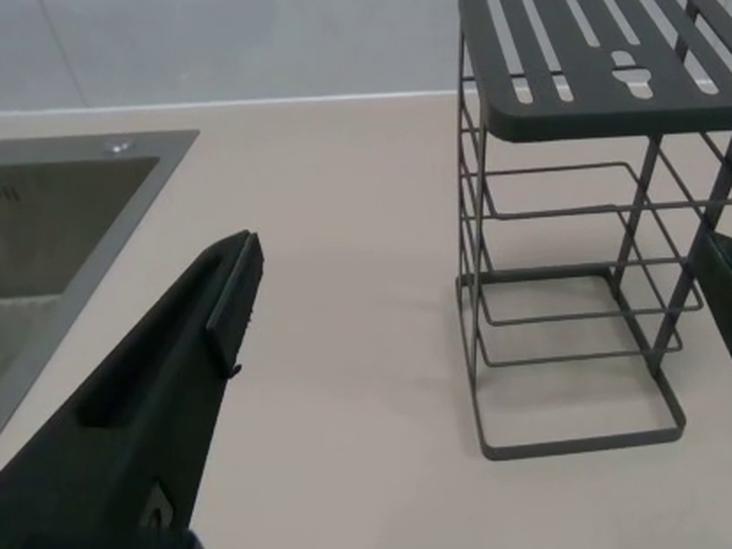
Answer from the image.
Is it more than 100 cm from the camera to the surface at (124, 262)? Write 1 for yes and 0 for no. 0
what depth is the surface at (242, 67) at ~69.9 cm
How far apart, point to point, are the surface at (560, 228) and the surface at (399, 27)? ~33.3 cm
